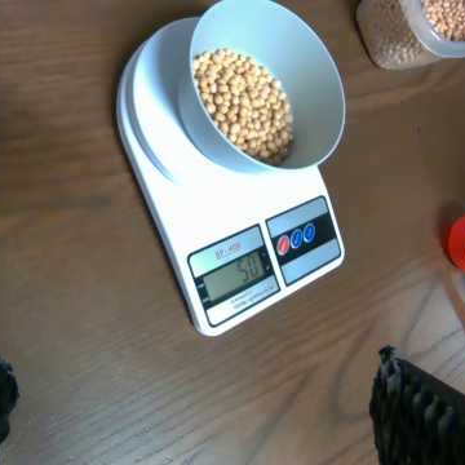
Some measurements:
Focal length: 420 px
Depth aside, aligning with the bowl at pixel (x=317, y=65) needs a move of 3.4 inches right and 1.9 inches up.
Ignoring sideways offset, the scale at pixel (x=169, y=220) is ahead of the fingertips along the gripper's pointing direction by 7.6 inches.
The along-axis distance from the fingertips to the bowl works out to 10.1 inches.
Horizontally, the scale is offset from the gripper to the left.
Straight-line range from the fingertips to the display: 8.6 inches.
